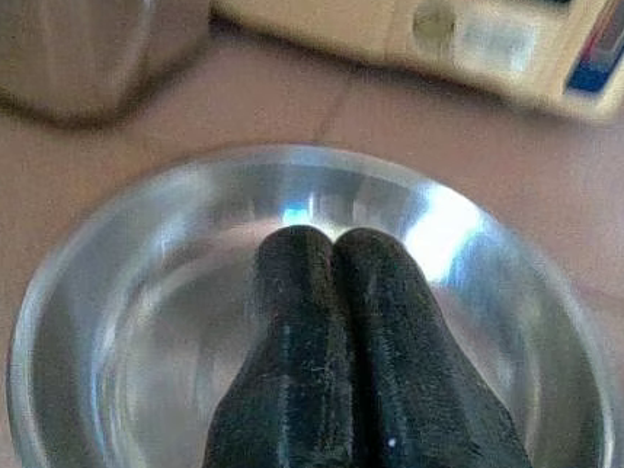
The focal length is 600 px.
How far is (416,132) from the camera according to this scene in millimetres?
294

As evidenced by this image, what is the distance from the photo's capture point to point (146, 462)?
0.162m

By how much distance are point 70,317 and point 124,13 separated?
11.8 cm

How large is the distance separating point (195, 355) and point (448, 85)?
0.715 feet

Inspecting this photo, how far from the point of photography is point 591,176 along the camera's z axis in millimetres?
293

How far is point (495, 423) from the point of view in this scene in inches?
2.40

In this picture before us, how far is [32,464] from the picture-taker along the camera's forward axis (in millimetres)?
149

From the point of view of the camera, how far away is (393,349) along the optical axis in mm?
66

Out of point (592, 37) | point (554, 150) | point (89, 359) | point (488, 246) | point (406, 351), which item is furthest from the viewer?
point (554, 150)

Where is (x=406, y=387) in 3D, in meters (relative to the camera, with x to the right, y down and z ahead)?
(0.010, 0.016, 0.062)

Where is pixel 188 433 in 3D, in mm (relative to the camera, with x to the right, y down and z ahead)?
(-36, 58, 168)

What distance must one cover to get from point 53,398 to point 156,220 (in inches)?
2.80

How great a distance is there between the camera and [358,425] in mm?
61

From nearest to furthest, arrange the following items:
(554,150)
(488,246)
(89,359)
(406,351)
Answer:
(406,351), (89,359), (488,246), (554,150)

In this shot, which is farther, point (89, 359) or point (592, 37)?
point (592, 37)

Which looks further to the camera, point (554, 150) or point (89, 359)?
point (554, 150)

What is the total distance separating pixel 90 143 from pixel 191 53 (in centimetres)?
6.7

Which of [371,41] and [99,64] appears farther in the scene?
[371,41]

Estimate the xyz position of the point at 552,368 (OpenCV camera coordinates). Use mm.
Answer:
(86, 48, 209)

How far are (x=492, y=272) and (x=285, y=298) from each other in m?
0.156

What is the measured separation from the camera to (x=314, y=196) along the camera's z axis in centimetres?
21.8

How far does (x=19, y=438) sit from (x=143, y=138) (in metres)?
0.143

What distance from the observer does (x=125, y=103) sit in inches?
9.83
